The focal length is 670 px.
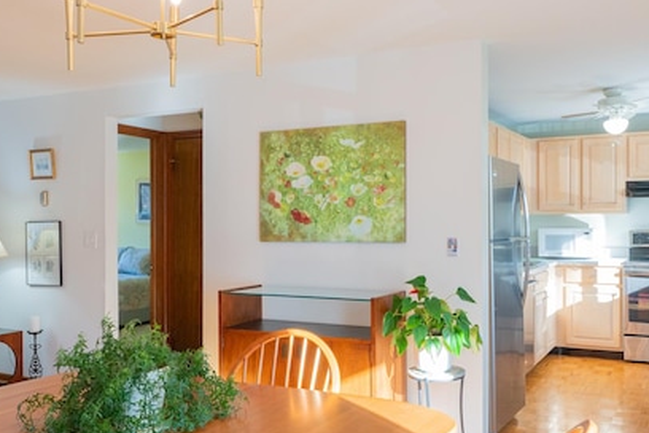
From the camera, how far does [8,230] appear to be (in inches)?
214

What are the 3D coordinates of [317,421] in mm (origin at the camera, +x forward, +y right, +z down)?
(1745, -18, 536)

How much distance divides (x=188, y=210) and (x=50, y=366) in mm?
1725

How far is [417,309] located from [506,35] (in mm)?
1485

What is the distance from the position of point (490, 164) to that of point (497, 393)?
1.25 metres

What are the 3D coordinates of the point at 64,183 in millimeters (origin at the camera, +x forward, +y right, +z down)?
(5119, -1939, -242)

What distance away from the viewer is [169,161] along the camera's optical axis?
614cm

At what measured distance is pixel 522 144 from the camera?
5919 mm

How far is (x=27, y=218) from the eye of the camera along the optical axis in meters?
5.33

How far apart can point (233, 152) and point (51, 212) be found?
178 centimetres

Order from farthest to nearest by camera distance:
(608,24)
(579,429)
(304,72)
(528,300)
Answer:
(528,300)
(304,72)
(608,24)
(579,429)

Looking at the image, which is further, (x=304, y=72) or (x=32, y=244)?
(x=32, y=244)

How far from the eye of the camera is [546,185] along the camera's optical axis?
625cm

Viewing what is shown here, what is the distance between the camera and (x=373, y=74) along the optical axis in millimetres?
3811

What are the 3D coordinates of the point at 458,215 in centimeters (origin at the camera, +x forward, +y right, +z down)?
(356, 72, 0)

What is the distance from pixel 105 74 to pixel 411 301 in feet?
8.41

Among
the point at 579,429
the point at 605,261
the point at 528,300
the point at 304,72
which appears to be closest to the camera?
the point at 579,429

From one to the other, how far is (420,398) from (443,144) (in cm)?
137

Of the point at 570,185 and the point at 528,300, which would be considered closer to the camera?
the point at 528,300

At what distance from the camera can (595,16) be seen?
315cm

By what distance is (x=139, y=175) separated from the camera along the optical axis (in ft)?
26.9

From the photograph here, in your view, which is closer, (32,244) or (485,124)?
(485,124)

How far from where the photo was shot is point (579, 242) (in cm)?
630
